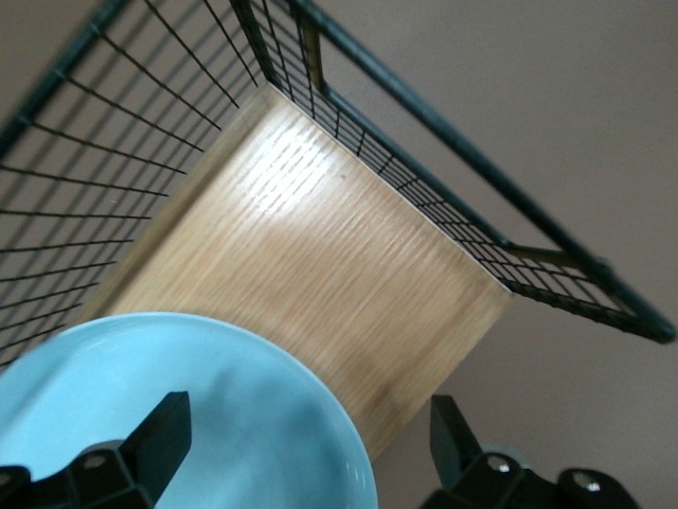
From the wrist cam's viewpoint, getting the tool on the light blue plate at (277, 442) means going down.
The horizontal offset in the image from the tool tip to the light blue plate is 1.8 cm to the left.
